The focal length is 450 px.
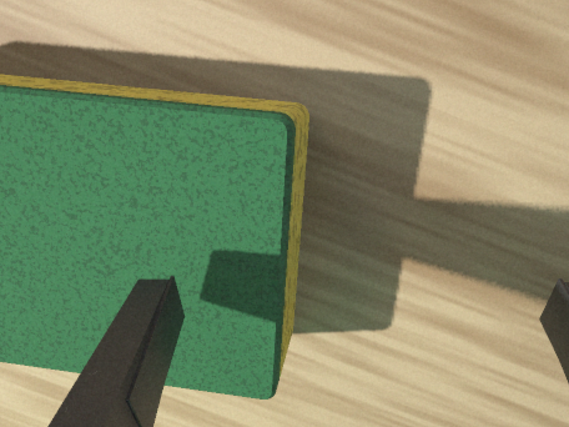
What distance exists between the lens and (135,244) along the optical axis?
10.6cm

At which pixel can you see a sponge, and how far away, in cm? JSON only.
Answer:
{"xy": [104, 217], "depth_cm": 10.6}

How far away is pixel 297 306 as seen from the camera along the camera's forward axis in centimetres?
14.1

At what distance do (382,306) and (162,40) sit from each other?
0.316 feet

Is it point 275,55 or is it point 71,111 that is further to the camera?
point 275,55

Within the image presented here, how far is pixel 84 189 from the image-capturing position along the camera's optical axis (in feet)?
0.342

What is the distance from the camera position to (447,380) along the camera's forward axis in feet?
0.459

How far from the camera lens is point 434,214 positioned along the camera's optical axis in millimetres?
124

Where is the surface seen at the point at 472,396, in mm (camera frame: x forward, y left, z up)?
(140, -61, -59)

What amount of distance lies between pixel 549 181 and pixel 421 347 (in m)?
0.061

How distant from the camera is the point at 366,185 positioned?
0.411ft

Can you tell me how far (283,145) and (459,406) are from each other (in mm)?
108

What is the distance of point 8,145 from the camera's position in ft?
0.342

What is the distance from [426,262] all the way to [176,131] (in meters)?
0.078

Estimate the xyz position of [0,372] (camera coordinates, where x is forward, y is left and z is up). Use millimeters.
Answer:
(170, 104, -59)

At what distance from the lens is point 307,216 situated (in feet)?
0.430
